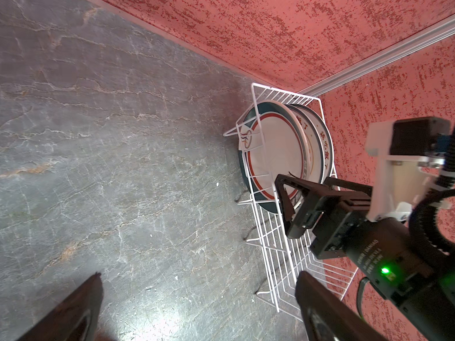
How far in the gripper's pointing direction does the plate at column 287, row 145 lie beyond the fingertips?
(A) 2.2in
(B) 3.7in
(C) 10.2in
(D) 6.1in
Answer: (C)
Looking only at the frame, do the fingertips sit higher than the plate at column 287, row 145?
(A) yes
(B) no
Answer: (B)
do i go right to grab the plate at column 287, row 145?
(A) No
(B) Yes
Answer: (B)
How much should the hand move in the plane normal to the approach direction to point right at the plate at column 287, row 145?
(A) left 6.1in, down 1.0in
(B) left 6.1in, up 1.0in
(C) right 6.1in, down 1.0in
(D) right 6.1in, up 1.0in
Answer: (C)
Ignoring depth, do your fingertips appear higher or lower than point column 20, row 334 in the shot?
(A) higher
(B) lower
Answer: (A)
